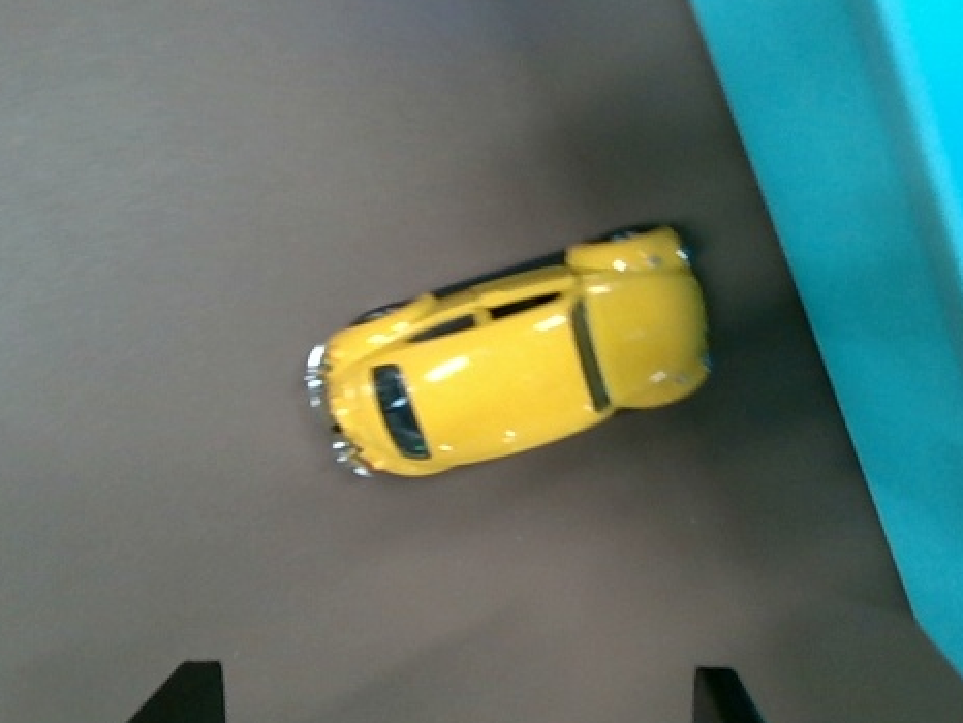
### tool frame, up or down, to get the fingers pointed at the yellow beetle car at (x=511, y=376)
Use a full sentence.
For pointing at the yellow beetle car at (x=511, y=376), the required vertical shift in the gripper's frame is up.

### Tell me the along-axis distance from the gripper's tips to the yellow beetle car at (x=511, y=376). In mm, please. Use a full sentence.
Moving straight along its axis, the tool tip reaches the level of the yellow beetle car at (x=511, y=376) after 42 millimetres.

